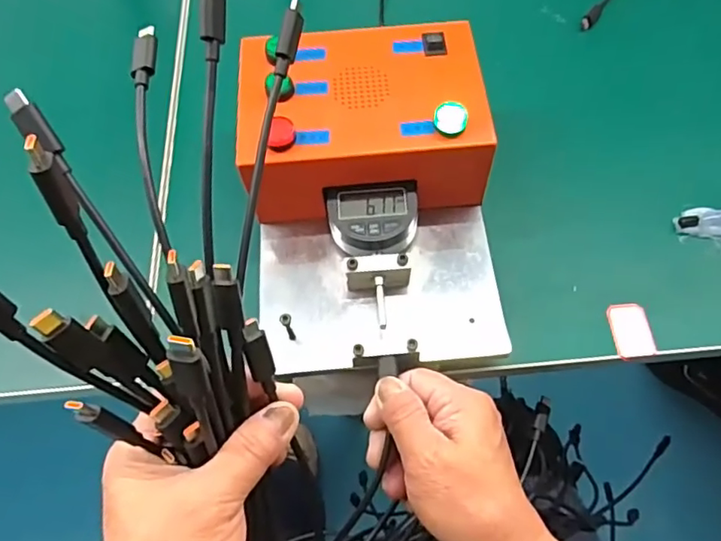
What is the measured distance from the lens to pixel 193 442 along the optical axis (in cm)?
22.6

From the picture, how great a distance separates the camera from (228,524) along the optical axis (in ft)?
0.71

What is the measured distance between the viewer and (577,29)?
0.48 m

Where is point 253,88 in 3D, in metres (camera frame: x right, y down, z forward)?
(-0.065, -0.112, 0.344)

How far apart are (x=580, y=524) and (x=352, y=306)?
271mm

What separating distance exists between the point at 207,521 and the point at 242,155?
19.7 centimetres

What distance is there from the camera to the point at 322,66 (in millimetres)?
351

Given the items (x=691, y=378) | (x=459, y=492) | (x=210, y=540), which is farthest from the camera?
(x=691, y=378)

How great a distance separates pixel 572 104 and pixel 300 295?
28.5cm

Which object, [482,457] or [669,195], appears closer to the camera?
[482,457]

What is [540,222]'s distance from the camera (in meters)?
0.41

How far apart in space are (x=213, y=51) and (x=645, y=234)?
0.32 m

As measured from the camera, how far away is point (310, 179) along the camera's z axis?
0.38m

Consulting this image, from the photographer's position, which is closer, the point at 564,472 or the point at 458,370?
the point at 458,370

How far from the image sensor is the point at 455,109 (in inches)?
12.51

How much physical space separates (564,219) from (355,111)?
0.598ft

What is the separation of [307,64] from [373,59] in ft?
0.14

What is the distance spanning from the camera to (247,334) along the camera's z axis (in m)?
0.23

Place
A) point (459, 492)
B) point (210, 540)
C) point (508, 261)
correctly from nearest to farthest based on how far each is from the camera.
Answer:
point (210, 540) < point (459, 492) < point (508, 261)

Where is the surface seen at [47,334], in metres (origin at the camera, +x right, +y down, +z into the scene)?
(-0.101, 0.020, 0.188)

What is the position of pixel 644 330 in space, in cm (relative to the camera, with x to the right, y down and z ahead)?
(18.3, 3.8, 35.5)

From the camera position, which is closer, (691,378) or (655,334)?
(655,334)

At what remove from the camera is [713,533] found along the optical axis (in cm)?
115.6
